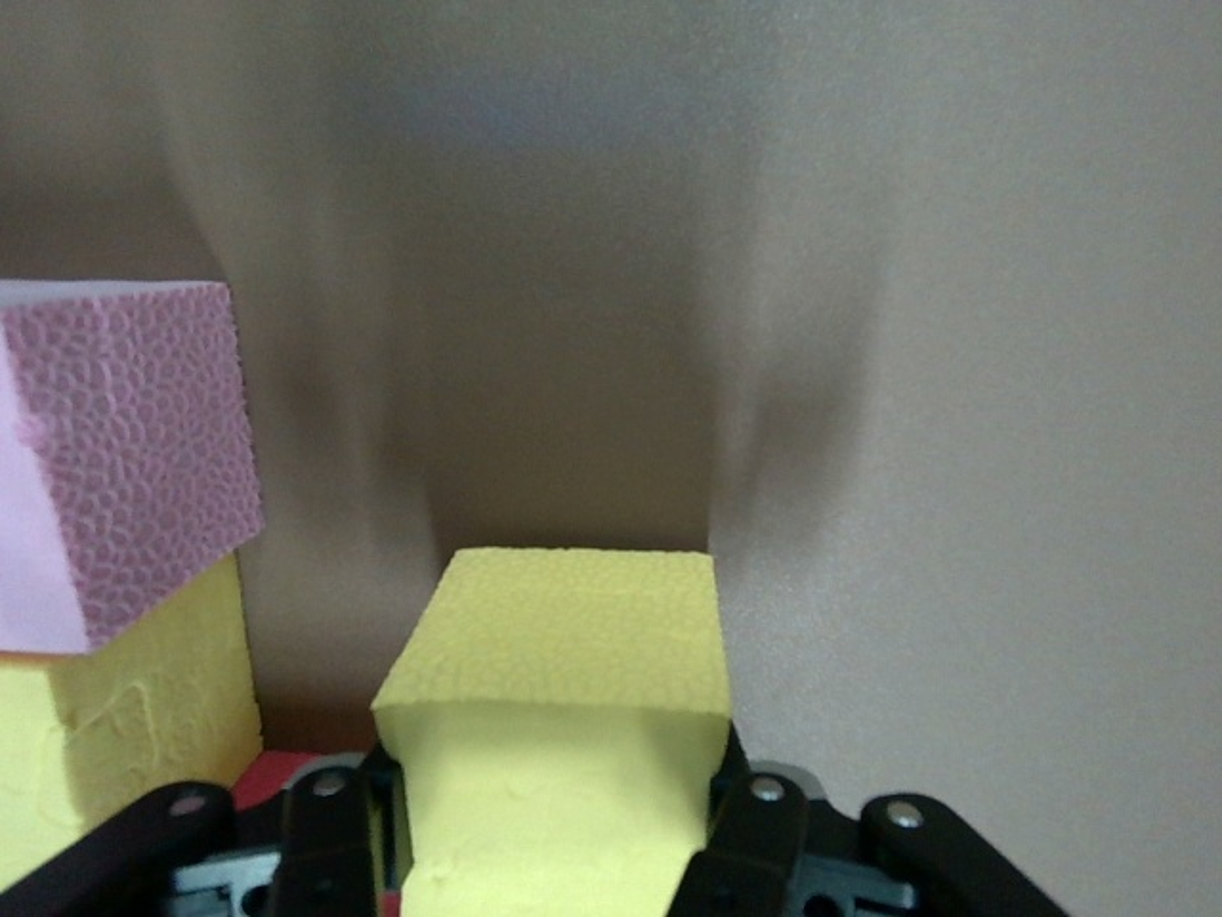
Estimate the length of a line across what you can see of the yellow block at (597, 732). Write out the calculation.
True span ≈ 5.5 cm
Opposite edges: (380, 732), (726, 732)
Apparent span = 726 − 380 = 346 px
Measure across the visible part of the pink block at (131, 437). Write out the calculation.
True span ≈ 6.4 cm
Opposite edges: (131, 283), (131, 623)
Apparent span = 623 − 283 = 340 px
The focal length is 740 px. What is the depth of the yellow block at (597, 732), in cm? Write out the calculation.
Distance = focal length × true span ÷ apparent span = 740 × 5.5 ÷ 346 = 11.8 cm
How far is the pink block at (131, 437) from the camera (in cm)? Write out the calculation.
Distance = focal length × true span ÷ apparent span = 740 × 6.4 ÷ 340 = 13.9 cm
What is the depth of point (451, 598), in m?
0.147
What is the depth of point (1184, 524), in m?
0.164
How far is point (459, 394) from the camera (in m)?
0.168
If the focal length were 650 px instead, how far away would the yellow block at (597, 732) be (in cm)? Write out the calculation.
Distance = focal length × true span ÷ apparent span = 650 × 5.5 ÷ 346 = 10.3 cm
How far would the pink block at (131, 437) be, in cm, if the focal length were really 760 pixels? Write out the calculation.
Distance = focal length × true span ÷ apparent span = 760 × 6.4 ÷ 340 = 14.3 cm
